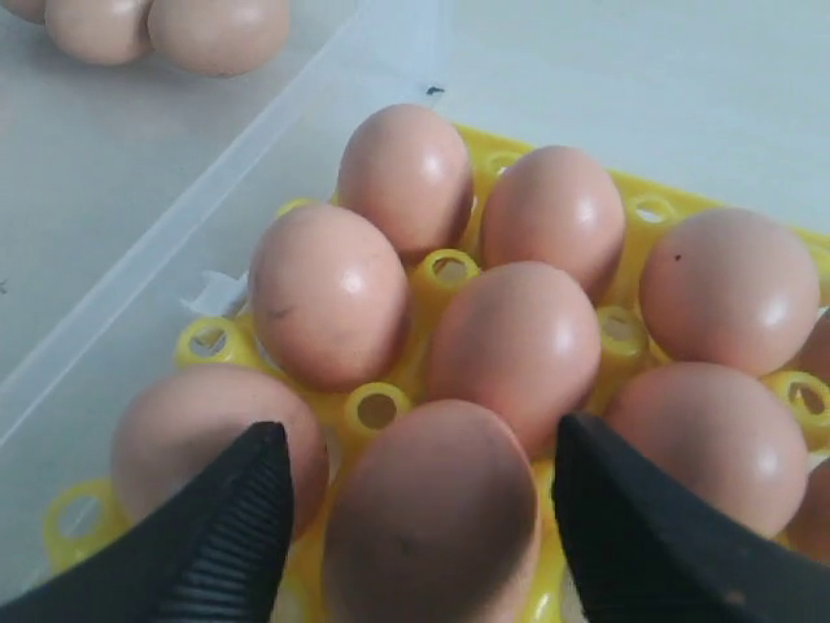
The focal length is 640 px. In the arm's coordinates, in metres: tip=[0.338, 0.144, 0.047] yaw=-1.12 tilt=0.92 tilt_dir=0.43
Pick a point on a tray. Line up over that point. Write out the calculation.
Tray: at (376, 409)
Going straight down, the gripper lands at: (421, 467)
Gap right in the image ≈ -0.010 m
Gap up in the image ≈ 0.021 m
Image right, in the arm's axes = (cos(yaw), sin(yaw)) = (cos(-1.12), sin(-1.12)) = (0.436, -0.900)
Image up, in the arm's axes = (-sin(yaw), cos(yaw)) = (0.900, 0.436)
Move = gap right × image right + gap up × image up = -0.010 × (0.436, -0.900) + 0.021 × (0.900, 0.436) = (0.015, 0.018) m
New position = tip + move = (0.338, 0.144) + (0.015, 0.018) = (0.353, 0.162) m
Distance to move = √(0.015² + 0.018²) = 0.023 m
Lined up already (within 0.02 m)? 0.023 ≥ 0.02, so no
